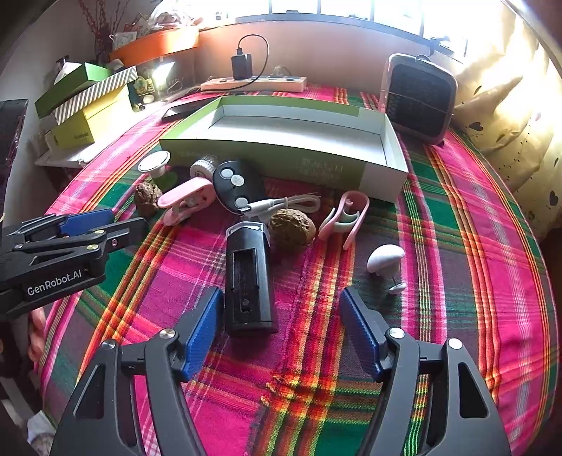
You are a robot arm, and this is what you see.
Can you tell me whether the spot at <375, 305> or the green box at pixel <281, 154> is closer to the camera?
spot at <375, 305>
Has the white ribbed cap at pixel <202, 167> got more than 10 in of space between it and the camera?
nope
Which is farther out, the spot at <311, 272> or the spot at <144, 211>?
spot at <144, 211>
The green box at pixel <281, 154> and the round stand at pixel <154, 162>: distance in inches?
4.6
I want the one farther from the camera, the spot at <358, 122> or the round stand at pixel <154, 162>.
spot at <358, 122>
